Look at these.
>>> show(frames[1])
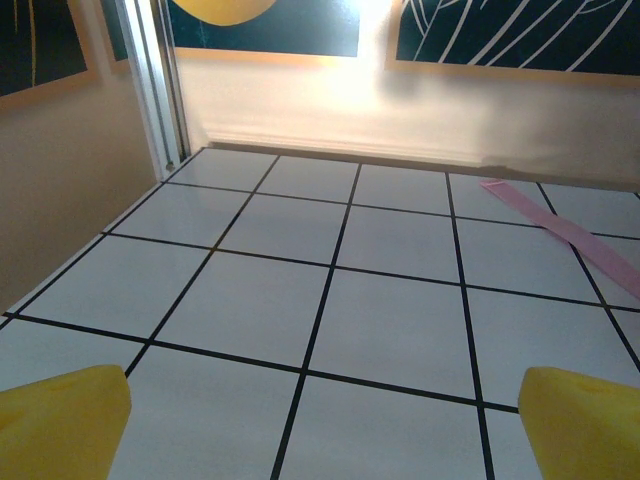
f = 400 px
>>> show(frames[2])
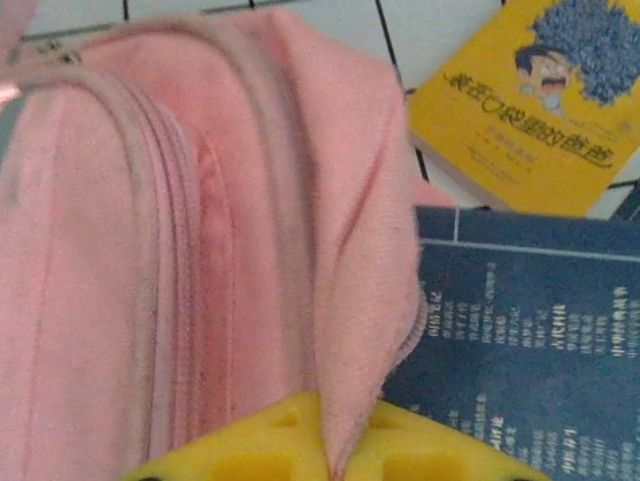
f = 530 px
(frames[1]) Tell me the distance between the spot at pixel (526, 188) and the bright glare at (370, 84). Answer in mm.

approx. 207 mm

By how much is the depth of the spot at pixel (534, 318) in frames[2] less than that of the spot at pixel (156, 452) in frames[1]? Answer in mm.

63 mm

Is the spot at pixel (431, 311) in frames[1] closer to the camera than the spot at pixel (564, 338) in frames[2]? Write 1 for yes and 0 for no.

0

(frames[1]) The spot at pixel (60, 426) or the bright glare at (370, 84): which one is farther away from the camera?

the bright glare at (370, 84)

